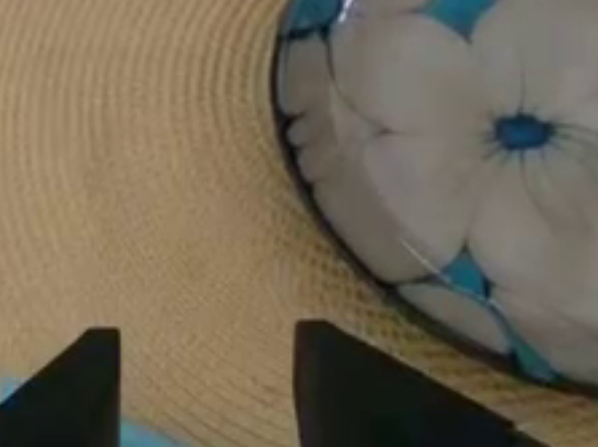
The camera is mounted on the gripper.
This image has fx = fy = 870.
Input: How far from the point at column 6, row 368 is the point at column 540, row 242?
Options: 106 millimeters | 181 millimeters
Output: 181 millimeters
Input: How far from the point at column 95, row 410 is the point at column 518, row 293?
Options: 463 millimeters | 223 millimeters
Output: 223 millimeters
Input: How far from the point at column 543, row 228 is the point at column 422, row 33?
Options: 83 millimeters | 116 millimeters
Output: 83 millimeters
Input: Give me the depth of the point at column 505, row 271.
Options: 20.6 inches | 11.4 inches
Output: 11.4 inches
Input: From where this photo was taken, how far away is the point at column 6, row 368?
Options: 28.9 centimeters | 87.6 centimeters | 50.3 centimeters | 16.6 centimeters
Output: 28.9 centimeters
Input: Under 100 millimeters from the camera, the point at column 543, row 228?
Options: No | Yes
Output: No
